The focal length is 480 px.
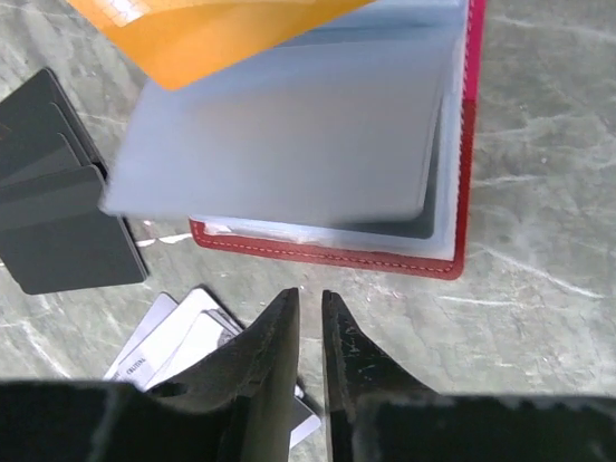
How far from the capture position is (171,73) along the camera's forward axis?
12.8cm

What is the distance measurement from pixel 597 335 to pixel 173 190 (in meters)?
0.138

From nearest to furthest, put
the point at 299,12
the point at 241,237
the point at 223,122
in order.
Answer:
1. the point at 299,12
2. the point at 223,122
3. the point at 241,237

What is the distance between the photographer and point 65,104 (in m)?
0.196

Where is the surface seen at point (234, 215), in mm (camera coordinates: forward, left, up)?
(133, 20, 4)

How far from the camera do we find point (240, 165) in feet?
0.436

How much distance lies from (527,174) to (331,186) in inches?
2.35

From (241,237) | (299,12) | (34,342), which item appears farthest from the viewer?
(34,342)

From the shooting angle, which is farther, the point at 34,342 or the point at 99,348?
the point at 34,342

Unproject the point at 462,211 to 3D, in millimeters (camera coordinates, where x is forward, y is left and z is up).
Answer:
(149, -49, 6)

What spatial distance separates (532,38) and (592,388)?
0.114 metres

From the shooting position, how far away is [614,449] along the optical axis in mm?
30

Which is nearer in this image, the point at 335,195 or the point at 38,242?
the point at 335,195

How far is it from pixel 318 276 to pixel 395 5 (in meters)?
0.096

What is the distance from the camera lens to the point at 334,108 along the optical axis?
12.4 cm

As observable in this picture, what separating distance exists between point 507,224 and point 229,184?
0.084m

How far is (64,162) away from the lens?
0.207 m

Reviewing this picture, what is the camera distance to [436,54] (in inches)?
4.79

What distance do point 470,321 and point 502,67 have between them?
0.083 metres

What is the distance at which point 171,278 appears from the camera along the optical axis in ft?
0.694

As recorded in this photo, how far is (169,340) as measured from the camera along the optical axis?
22.4cm

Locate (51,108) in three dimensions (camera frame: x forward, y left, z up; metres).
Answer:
(0.199, 0.103, 0.049)
